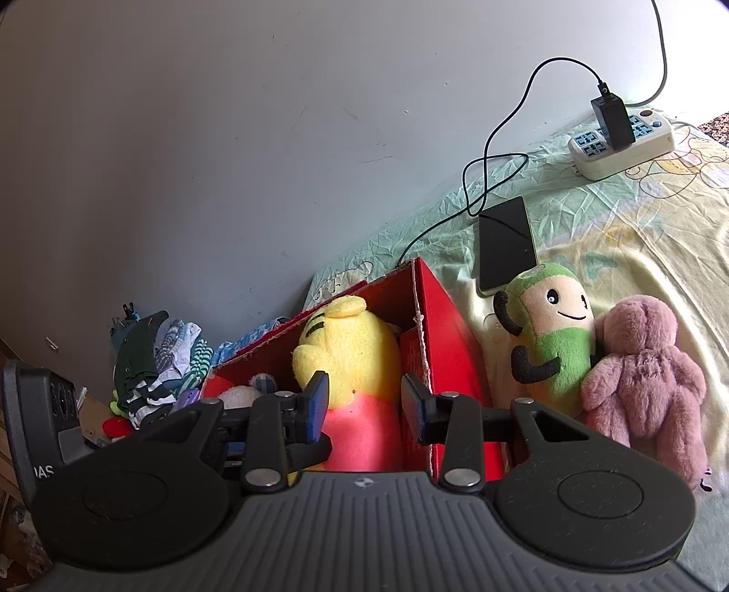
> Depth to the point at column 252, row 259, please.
73.6 cm.
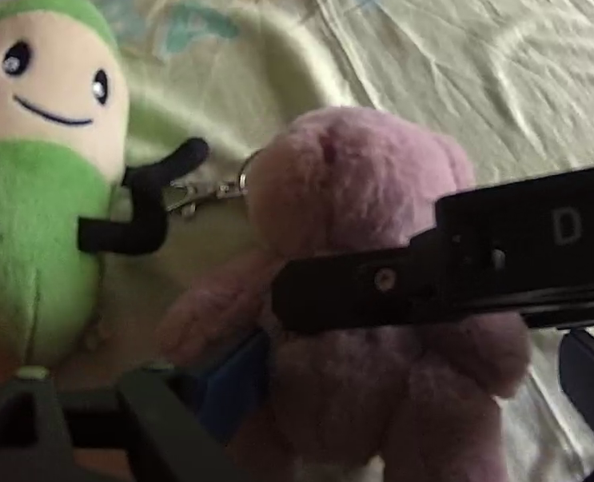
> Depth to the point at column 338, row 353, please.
13.0 cm.
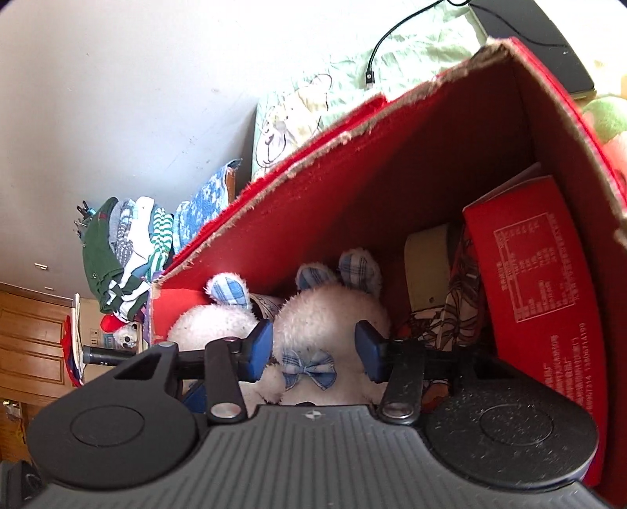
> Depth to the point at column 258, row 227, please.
16.3 cm.
